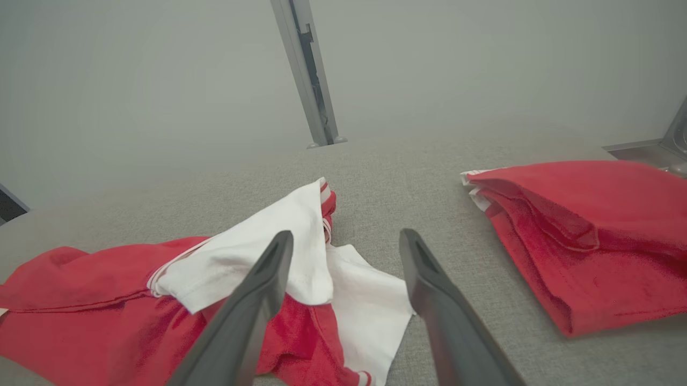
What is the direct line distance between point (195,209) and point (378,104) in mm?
506
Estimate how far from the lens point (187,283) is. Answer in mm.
161
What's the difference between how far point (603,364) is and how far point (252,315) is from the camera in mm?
69
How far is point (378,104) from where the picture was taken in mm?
657
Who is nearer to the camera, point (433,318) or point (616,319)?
point (433,318)
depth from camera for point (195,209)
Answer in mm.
333
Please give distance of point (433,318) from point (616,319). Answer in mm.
141
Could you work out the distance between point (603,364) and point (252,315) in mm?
194
